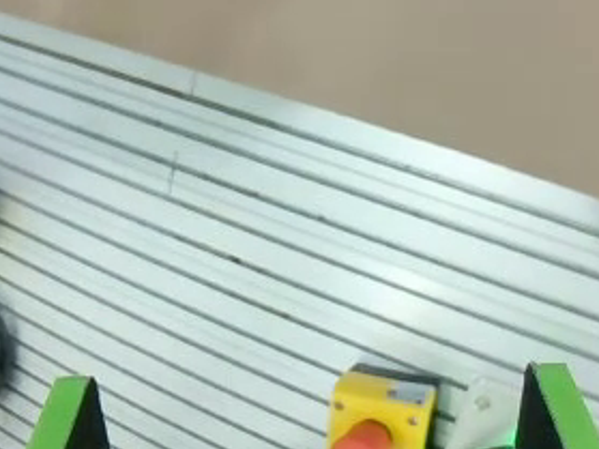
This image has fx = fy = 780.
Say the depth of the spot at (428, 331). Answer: around 0.601 meters
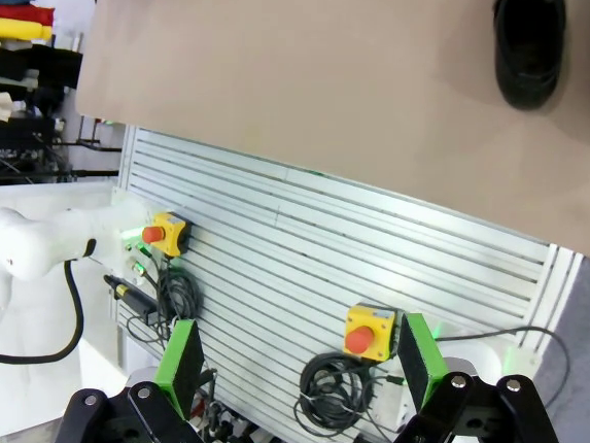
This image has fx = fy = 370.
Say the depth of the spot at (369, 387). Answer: around 0.631 meters
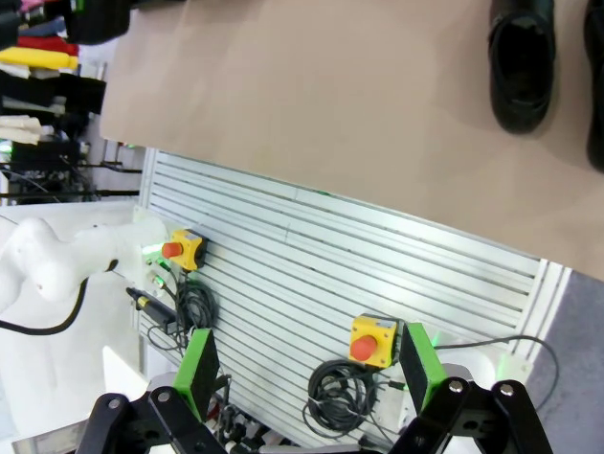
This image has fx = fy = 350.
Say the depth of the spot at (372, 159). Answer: around 0.470 meters
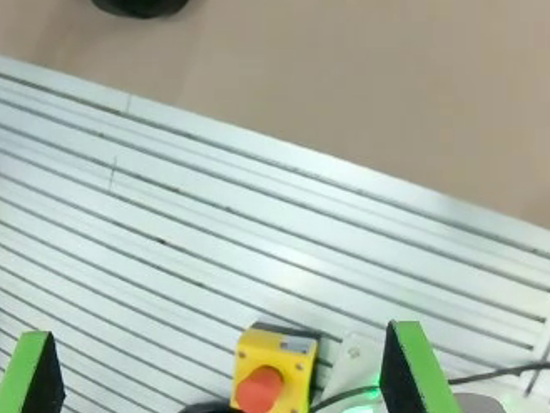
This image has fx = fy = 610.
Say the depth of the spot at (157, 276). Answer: around 0.657 meters
